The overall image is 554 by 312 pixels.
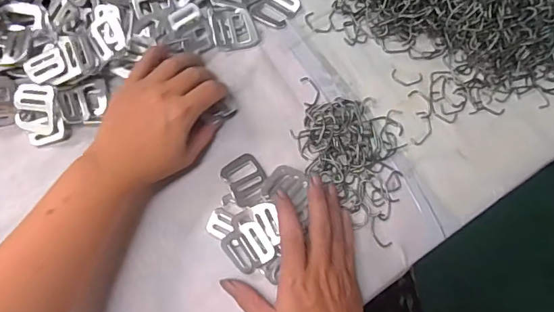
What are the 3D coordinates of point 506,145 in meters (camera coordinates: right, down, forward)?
(0.232, -0.010, 0.466)

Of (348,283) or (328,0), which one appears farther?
(328,0)

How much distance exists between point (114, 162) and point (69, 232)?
0.204ft

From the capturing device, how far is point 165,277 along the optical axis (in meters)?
0.404

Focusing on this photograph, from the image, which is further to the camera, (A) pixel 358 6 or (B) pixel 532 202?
(B) pixel 532 202

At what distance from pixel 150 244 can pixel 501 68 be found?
0.389 metres

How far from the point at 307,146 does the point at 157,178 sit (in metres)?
0.146

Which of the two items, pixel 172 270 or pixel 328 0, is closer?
pixel 172 270

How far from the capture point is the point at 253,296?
0.390 metres

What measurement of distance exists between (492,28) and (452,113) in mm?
93

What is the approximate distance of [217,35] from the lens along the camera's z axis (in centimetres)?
47.3

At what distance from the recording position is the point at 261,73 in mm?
473

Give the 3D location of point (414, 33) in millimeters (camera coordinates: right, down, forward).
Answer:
(148, -131, 495)

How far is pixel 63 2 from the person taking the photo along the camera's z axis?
450 millimetres

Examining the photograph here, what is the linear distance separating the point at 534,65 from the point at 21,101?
0.511 meters

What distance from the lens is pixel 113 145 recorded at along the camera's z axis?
367 mm

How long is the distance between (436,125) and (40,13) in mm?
409

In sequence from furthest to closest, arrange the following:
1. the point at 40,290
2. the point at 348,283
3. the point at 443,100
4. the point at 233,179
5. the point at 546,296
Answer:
the point at 546,296 > the point at 443,100 > the point at 233,179 > the point at 348,283 > the point at 40,290

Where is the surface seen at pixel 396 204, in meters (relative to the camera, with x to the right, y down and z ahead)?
(0.113, 0.046, 0.436)

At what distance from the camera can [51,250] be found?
330 mm

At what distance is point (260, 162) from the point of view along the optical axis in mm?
443

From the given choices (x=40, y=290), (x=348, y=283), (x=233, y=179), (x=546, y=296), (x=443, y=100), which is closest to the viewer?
(x=40, y=290)

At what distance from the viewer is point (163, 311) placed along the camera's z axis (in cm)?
39.7
